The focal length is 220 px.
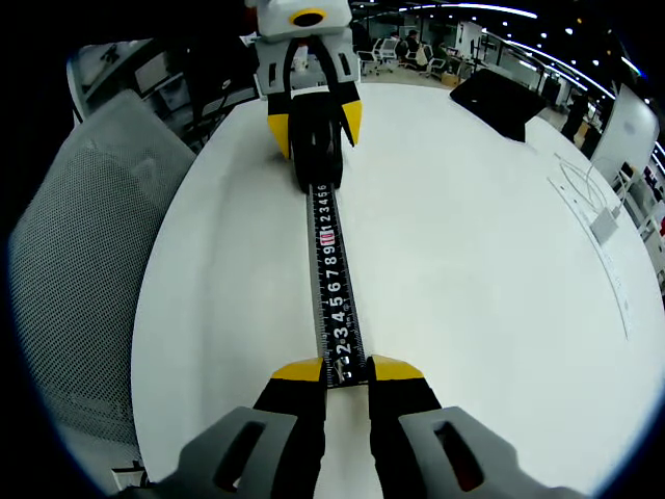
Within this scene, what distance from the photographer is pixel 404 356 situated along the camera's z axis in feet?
0.407

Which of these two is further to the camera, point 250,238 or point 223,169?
point 223,169

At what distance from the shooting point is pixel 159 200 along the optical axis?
0.742 feet

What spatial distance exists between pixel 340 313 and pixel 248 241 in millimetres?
103

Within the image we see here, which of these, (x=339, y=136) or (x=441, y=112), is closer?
(x=339, y=136)

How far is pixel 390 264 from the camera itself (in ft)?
0.524

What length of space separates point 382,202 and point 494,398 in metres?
0.187

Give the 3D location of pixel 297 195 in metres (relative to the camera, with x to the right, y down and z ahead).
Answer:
(-0.042, -0.057, 0.205)

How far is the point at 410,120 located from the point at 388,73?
15.247 feet

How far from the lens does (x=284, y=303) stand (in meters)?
0.147

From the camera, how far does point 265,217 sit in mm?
191

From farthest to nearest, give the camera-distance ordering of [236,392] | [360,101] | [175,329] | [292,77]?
[292,77] → [360,101] → [175,329] → [236,392]

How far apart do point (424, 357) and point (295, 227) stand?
0.462ft

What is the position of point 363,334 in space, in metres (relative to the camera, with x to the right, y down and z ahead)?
(0.014, 0.050, 0.133)

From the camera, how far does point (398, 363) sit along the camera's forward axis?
0.092 meters

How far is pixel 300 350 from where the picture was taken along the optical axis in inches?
5.07

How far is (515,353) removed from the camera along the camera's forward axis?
0.113 meters
